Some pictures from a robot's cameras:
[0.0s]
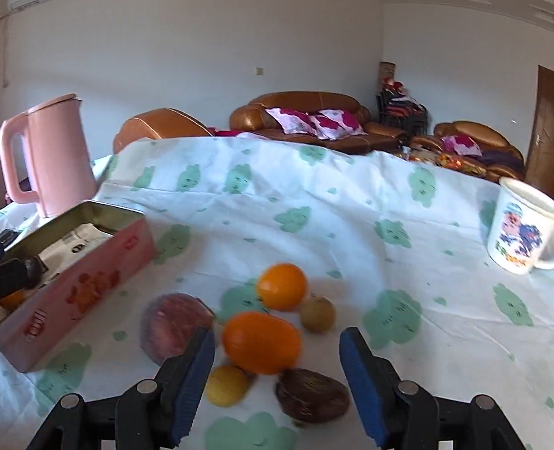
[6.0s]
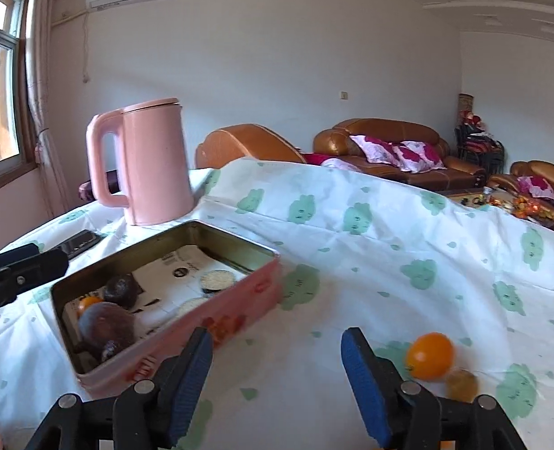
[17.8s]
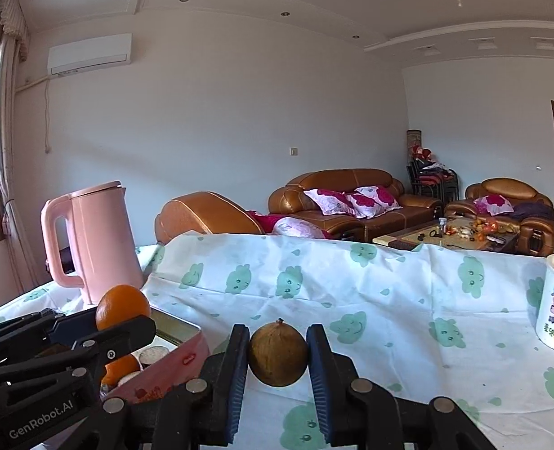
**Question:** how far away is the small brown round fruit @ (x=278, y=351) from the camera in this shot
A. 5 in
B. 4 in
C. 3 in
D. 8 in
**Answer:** B. 4 in

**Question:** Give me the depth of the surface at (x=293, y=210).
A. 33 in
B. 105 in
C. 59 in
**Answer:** B. 105 in

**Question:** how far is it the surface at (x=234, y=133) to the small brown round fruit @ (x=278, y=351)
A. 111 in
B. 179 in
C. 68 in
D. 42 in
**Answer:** A. 111 in

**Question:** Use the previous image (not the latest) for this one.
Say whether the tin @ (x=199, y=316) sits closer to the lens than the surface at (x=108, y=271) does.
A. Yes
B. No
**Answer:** A. Yes

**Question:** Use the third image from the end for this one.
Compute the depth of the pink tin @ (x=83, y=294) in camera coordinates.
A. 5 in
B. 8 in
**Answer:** B. 8 in

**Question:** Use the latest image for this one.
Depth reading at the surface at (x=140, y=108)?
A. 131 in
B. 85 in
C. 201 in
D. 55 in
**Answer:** B. 85 in

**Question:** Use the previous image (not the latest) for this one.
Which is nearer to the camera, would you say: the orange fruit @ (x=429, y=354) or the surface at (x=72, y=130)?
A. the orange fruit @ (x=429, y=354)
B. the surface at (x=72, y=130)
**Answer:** A. the orange fruit @ (x=429, y=354)

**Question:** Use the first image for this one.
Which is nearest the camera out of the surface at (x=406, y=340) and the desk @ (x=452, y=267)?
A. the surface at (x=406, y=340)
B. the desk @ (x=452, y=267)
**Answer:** A. the surface at (x=406, y=340)

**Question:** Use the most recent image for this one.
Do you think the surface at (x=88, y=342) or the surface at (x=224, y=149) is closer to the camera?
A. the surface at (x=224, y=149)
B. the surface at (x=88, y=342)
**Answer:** B. the surface at (x=88, y=342)

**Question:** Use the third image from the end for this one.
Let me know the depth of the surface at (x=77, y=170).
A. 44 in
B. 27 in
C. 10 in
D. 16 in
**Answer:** D. 16 in

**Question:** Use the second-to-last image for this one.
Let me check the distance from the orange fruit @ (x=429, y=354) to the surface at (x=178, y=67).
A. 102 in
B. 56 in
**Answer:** A. 102 in

